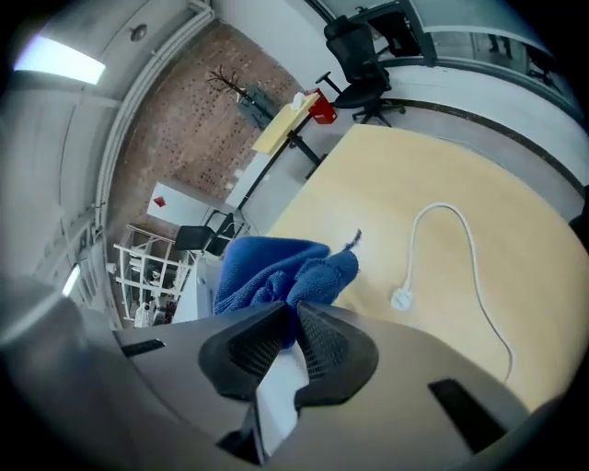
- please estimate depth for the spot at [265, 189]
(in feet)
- It's roughly 7.7 ft from the lens.
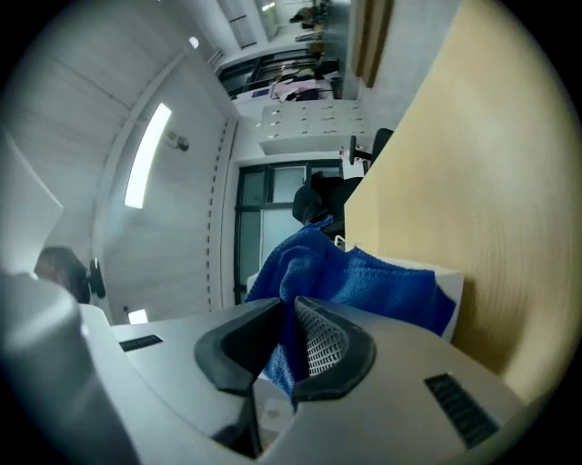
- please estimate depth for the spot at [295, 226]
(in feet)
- It's roughly 8.6 ft from the lens.
